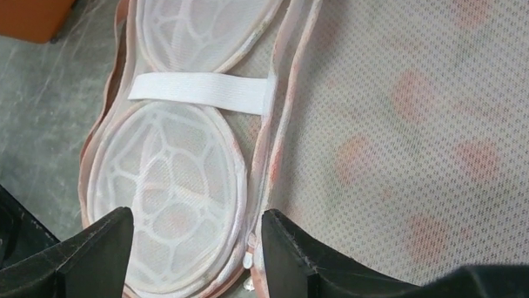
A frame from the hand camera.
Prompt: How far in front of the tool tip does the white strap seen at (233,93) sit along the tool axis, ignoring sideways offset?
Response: roughly 11.2 cm

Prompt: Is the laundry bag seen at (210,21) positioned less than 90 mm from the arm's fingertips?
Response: nope

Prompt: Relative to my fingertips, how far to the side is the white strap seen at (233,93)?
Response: 2.0 cm to the right

